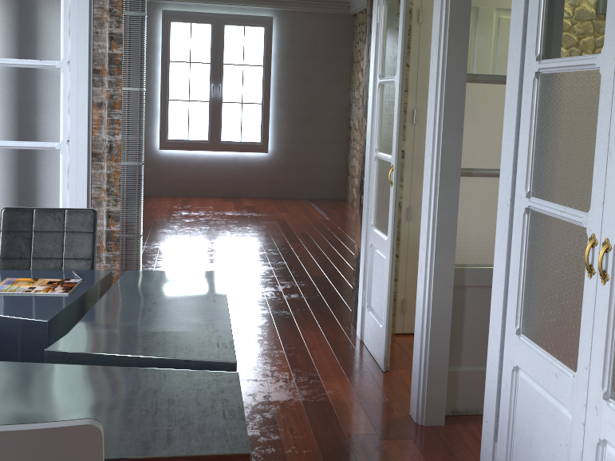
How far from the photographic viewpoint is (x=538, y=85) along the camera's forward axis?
2.19 metres

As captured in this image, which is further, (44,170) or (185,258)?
(185,258)

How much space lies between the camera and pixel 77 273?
10.3ft

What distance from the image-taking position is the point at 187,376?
2068 mm

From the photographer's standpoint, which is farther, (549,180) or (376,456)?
(376,456)

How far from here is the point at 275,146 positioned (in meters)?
10.5

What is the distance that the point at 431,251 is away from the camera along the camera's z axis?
3.18 m

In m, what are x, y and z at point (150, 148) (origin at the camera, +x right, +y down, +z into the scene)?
(-2.29, -1.19, 10.22)

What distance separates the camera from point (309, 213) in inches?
367

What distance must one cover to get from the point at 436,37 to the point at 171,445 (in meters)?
2.12

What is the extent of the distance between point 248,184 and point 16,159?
257 inches

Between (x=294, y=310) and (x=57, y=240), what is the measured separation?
6.89 ft

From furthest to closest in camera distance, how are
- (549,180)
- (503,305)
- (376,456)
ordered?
(376,456), (503,305), (549,180)

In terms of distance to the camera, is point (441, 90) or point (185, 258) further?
point (185, 258)

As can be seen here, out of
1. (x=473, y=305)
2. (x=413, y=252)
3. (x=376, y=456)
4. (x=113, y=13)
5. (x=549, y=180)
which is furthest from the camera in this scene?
(x=413, y=252)

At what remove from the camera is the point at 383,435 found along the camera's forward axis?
321 centimetres

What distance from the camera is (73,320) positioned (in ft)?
9.06

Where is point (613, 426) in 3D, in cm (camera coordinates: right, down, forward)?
(76, 49, 181)

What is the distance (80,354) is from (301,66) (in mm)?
8602

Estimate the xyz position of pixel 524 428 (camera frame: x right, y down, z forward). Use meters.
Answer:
(0.69, 0.63, 2.31)

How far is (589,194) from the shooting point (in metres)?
1.92

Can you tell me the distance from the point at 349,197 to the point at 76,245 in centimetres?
746

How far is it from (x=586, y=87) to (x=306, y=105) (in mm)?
8690
